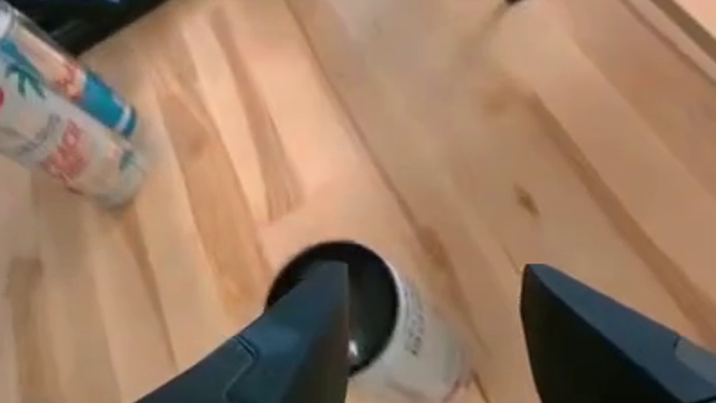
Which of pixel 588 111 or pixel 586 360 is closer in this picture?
pixel 586 360

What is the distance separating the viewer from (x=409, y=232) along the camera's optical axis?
15.51 inches

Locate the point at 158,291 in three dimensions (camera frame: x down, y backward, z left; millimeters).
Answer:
(66, -443, 146)

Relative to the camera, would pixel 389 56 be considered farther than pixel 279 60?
No

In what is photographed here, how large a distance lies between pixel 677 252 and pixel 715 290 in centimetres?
2.8

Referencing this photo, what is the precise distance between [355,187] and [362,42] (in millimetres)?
130

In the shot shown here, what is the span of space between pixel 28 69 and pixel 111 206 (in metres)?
0.13

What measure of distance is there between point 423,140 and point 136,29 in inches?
12.99

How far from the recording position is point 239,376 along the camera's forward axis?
6.6 centimetres

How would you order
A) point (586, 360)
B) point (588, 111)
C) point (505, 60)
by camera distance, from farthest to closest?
point (505, 60), point (588, 111), point (586, 360)

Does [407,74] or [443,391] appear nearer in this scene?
[443,391]

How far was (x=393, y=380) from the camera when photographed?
0.737ft

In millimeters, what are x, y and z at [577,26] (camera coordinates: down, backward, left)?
(-126, -413, -158)

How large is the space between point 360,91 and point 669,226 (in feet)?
0.79

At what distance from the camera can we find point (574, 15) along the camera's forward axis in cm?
41.8

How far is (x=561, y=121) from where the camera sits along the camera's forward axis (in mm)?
388

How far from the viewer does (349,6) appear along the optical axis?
497 mm

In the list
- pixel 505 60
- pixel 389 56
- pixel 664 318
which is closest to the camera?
pixel 664 318

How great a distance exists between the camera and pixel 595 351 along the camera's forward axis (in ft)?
0.25

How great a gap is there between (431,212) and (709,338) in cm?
17.9

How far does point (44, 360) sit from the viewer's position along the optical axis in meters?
0.45

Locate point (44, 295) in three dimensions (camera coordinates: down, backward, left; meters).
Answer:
(0.074, -0.479, 0.247)

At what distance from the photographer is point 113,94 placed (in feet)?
1.65
